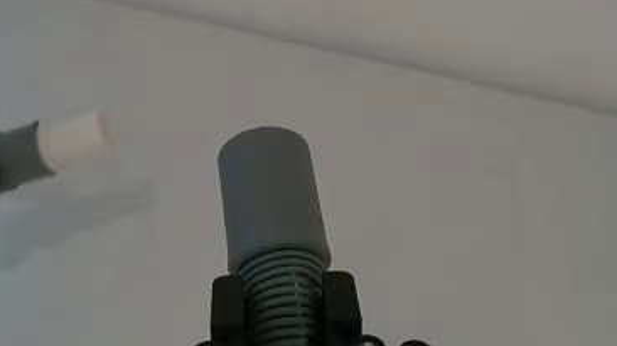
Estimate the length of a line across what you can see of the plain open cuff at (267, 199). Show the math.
Actual span ≈ 2.5 cm
Edge pixels: (223, 204), (317, 194)
Span in pixels = sqrt((317 - 223)^2 + (204 - 194)^2) = 95 px
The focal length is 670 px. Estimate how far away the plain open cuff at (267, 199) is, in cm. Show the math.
Depth = focal length * actual span / span in pixels = 670 * 2.5 / 95 = 17.6 cm
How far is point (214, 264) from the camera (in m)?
0.36
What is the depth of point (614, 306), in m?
0.31
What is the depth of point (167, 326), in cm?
33.1
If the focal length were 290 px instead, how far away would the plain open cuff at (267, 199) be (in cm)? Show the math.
Depth = focal length * actual span / span in pixels = 290 * 2.5 / 95 = 7.6 cm
